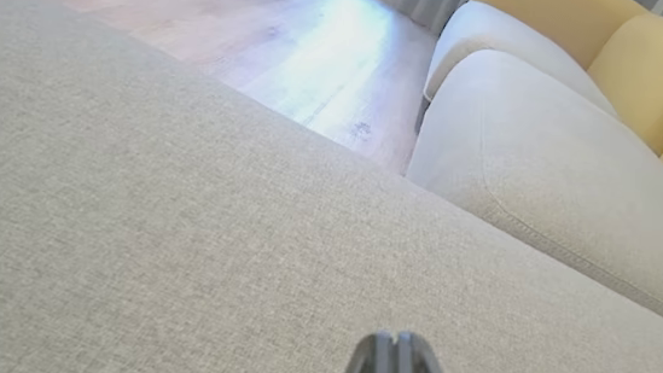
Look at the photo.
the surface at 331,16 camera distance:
268.5 centimeters
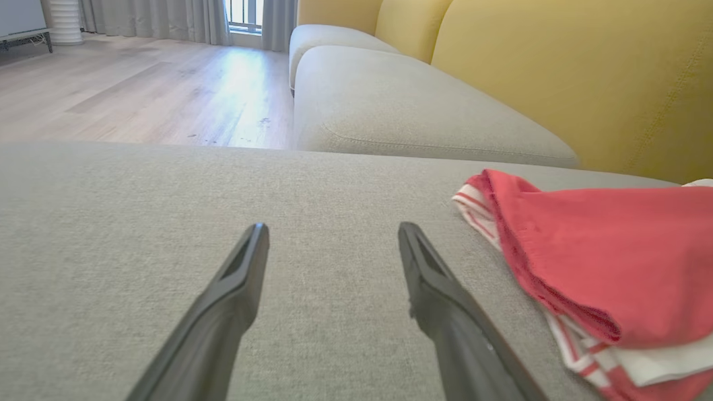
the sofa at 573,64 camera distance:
78.0 centimeters
